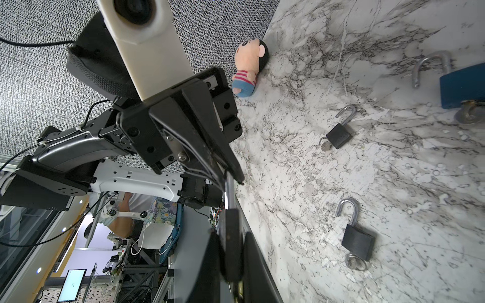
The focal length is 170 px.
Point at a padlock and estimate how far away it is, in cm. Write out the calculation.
Pixel: (339, 135)
Edge pixels: (333, 146), (353, 105)
Size in pixels = √((353 − 333)² + (146 − 105)²) = 46 px
Real size ≈ 7.1 cm
Distance from the camera = focal length × real size ÷ size in pixels = 170 × 7.1 ÷ 46 = 26.2 cm
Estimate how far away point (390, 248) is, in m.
0.194
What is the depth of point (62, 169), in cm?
32.0
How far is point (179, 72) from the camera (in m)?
0.143
